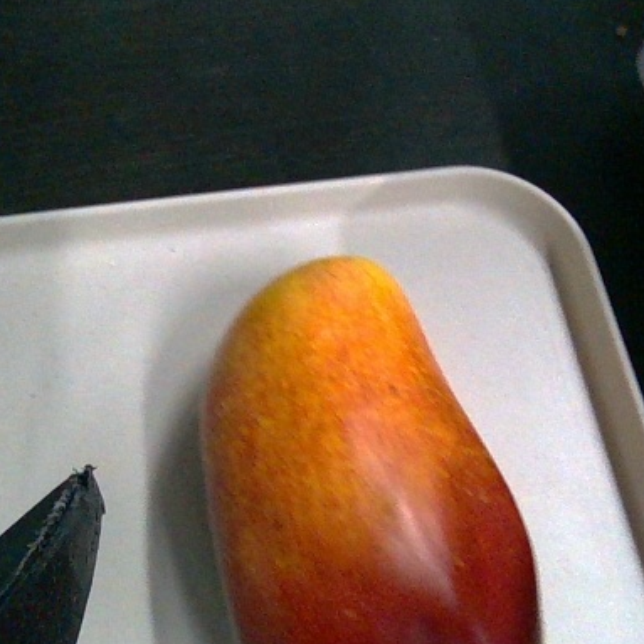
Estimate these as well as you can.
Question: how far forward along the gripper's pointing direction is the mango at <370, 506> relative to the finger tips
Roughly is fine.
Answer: 1 cm

